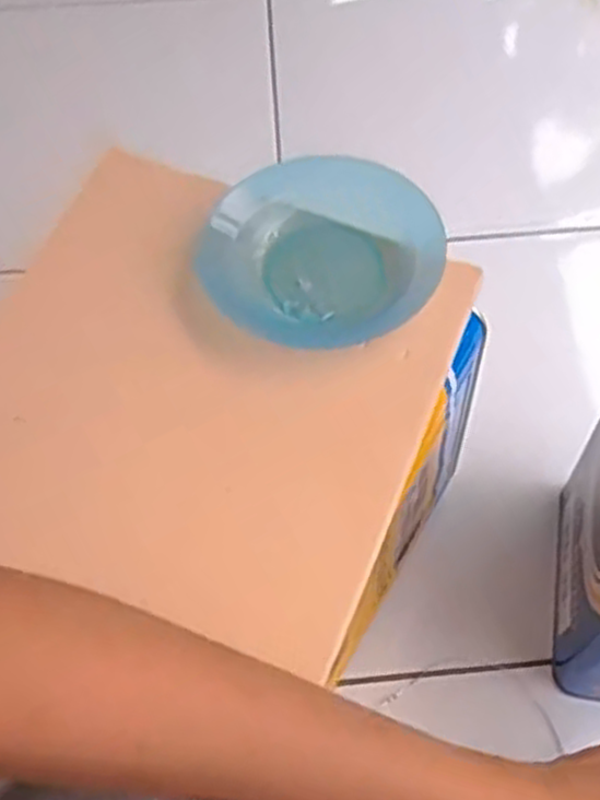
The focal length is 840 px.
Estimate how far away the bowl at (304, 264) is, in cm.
46.4
